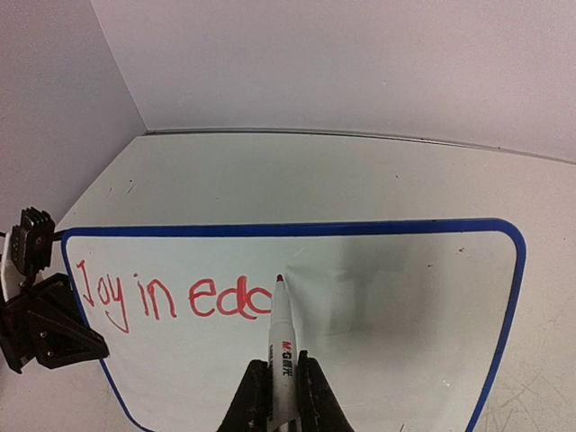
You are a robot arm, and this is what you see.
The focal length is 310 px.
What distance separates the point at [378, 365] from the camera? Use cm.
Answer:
15.8 centimetres
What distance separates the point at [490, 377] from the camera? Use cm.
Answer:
14.3 centimetres
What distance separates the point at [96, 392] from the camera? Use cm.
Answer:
29.6 centimetres
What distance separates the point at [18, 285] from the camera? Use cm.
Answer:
20.5 centimetres
